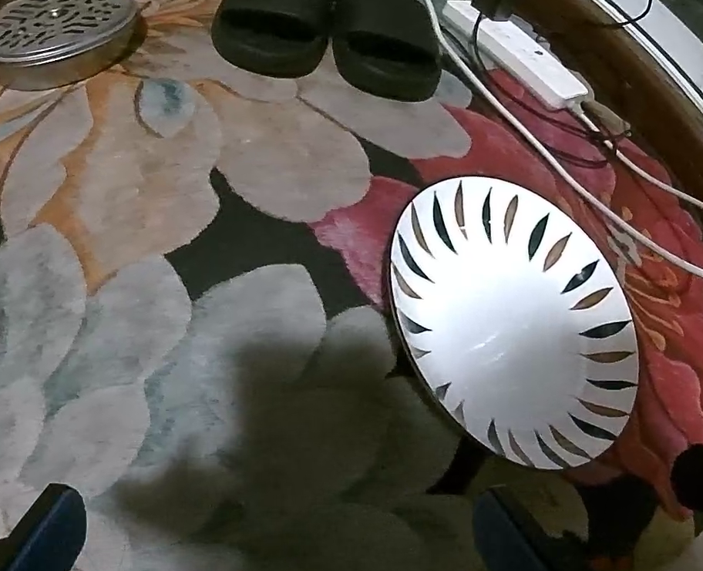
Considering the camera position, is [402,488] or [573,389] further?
[573,389]

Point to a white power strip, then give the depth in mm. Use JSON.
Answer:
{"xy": [518, 51], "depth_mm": 475}

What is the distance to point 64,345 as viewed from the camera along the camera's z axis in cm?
21.6

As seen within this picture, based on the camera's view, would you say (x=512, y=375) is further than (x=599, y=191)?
No

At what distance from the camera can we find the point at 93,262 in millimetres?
244

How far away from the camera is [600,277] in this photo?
0.33 metres

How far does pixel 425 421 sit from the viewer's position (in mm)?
257

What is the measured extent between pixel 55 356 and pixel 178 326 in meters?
0.07

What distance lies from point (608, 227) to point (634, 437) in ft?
0.65

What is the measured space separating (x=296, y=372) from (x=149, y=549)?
0.391ft

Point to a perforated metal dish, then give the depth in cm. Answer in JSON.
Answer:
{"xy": [59, 28], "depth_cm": 28.8}

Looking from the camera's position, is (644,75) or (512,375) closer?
(512,375)

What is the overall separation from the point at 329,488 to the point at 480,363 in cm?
11.9

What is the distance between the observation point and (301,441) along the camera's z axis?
0.23m

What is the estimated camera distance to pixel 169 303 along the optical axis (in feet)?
0.81

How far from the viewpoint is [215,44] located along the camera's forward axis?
361 millimetres

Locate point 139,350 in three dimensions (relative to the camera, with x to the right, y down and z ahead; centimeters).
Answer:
(-11.0, 3.2, 22.8)

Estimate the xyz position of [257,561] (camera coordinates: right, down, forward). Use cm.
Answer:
(-4.3, 13.1, 19.6)

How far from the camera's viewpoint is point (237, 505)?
8.11 inches
